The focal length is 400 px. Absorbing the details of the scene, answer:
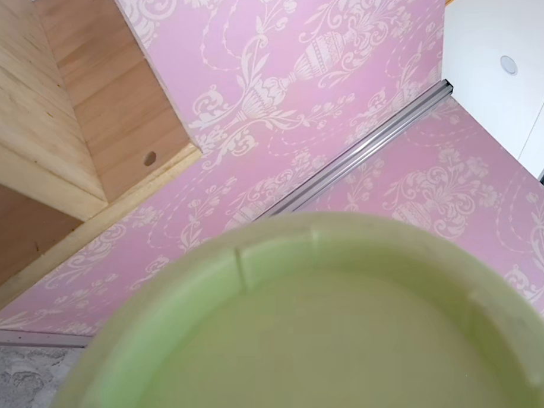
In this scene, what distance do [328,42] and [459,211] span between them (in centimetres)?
45.7

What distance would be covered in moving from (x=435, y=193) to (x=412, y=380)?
0.85 meters

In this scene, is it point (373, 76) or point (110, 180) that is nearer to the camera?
point (110, 180)

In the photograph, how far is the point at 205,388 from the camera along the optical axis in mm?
82

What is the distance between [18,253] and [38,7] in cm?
18.6

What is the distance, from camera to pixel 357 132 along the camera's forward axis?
0.89 meters

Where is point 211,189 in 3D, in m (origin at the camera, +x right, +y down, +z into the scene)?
(-0.107, -0.030, 0.768)

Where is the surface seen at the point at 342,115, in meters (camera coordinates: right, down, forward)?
(0.150, -0.173, 0.805)

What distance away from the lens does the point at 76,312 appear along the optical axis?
847 mm

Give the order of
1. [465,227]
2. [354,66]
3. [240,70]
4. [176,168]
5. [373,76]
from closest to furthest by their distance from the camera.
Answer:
[176,168] → [240,70] → [354,66] → [373,76] → [465,227]

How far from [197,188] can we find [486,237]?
0.59 meters

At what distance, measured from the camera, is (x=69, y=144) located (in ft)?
0.72

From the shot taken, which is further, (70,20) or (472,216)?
(472,216)

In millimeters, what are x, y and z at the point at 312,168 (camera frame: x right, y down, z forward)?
(96, -78, 908)

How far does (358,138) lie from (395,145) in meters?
0.09

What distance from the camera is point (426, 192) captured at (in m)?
0.86

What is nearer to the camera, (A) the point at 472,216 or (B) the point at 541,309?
(B) the point at 541,309

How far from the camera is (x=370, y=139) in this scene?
91.6 centimetres

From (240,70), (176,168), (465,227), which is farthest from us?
(465,227)

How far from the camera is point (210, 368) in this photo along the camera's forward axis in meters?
0.08

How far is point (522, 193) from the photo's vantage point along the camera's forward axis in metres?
0.79

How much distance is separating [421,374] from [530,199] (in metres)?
0.88

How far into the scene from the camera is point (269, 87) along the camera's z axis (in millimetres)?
640
